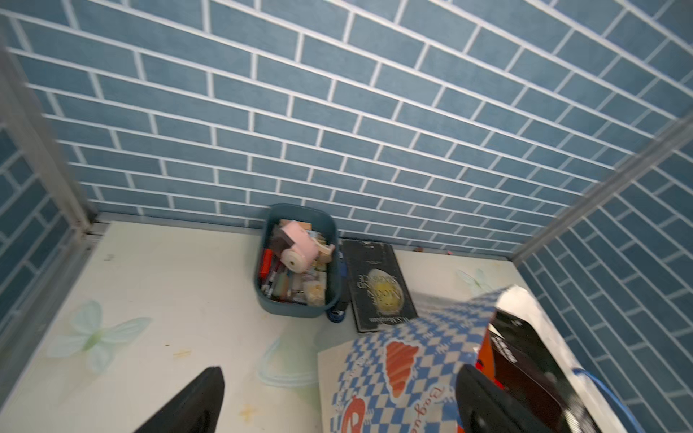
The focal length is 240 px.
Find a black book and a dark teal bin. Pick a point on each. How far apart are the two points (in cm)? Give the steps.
Black book: at (381, 300), depth ~ 54.0 cm
Dark teal bin: at (282, 211), depth ~ 57.3 cm
Difference across the image ~ 29.4 cm
Depth difference = 57.3 - 54.0 = 3.3 cm
Distance = sqrt(difference across the image**2 + depth difference**2) = sqrt(29.4**2 + 3.3**2) = 29.6 cm
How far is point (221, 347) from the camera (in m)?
0.413
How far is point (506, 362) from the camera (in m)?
0.380
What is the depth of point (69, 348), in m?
0.354
